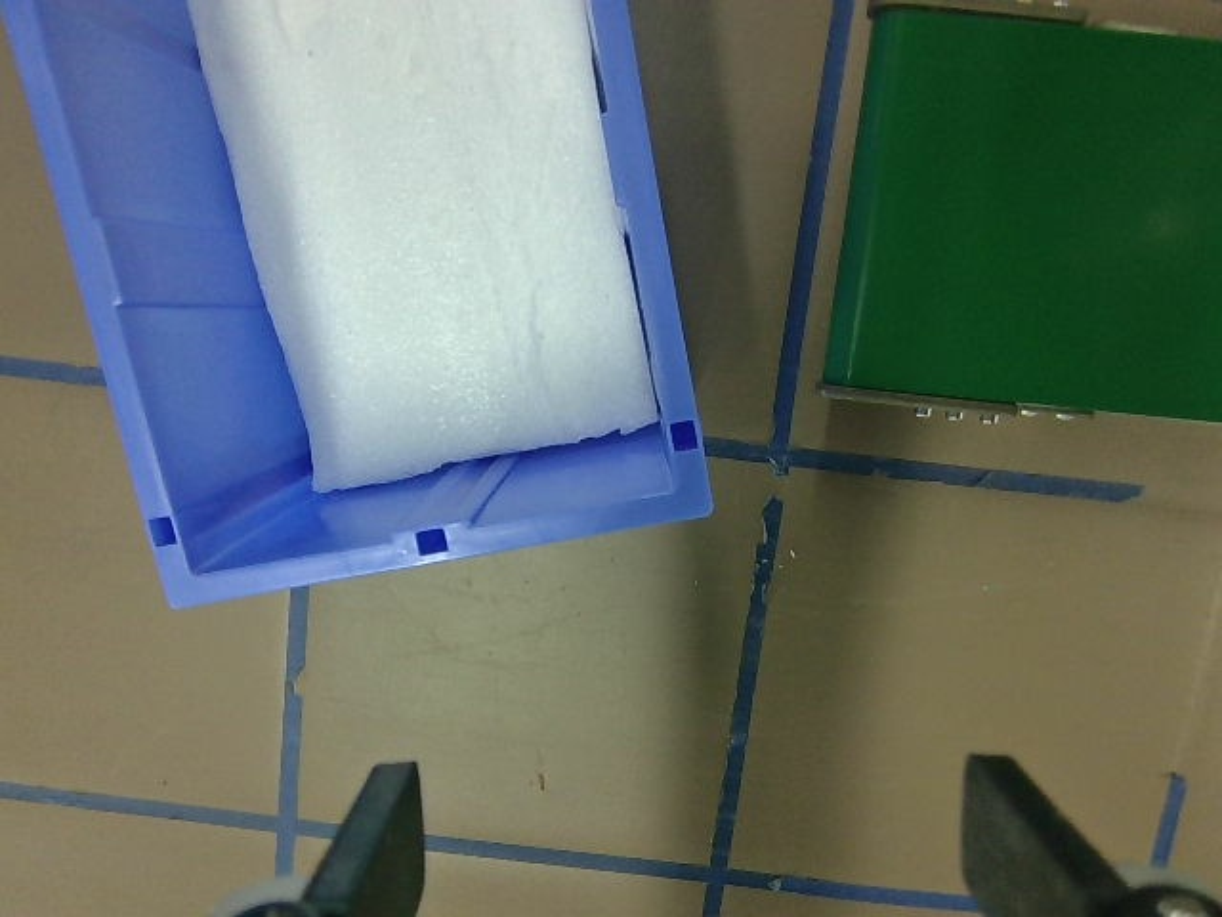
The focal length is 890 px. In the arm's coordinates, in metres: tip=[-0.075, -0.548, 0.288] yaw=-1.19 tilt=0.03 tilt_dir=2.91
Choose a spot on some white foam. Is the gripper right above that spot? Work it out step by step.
White foam: pixel (417, 153)
Where the gripper would land: (654, 494)
Gap right in the picture: about -0.103 m
Gap up in the picture: about 0.164 m
Picture right, in the arm's axes = (cos(yaw), sin(yaw)) = (cos(-1.19), sin(-1.19)) = (0.372, -0.928)
Picture up, in the arm's axes = (-sin(yaw), cos(yaw)) = (0.928, 0.372)
Move = gap right * picture right + gap up * picture up = -0.103 * (0.372, -0.928) + 0.164 * (0.928, 0.372) = (0.114, 0.157) m
Target = tip + move = (-0.075, -0.548) + (0.114, 0.157) = (0.039, -0.391) m
Length of the move = sqrt(0.114^2 + 0.157^2) = 0.194 m
Lined up (within 0.02 m)? 0.194 >= 0.02, so no
